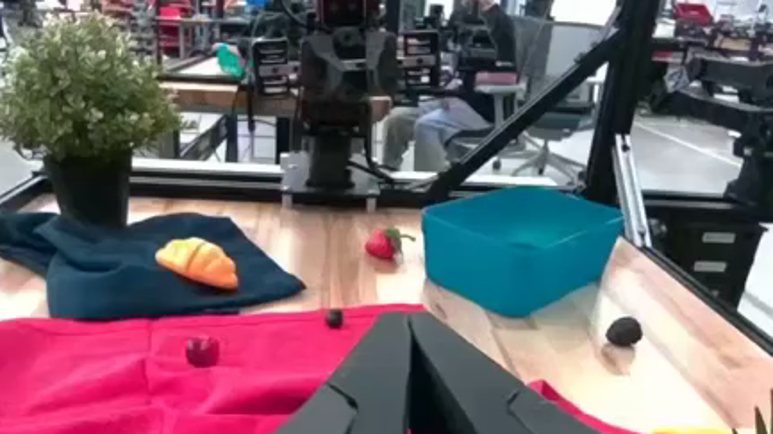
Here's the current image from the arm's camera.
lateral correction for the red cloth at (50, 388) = Left
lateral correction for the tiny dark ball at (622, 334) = Right
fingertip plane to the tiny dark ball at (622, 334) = 31.8 centimeters
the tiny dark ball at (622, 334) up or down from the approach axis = Down
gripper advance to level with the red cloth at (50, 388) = 21.8 centimeters
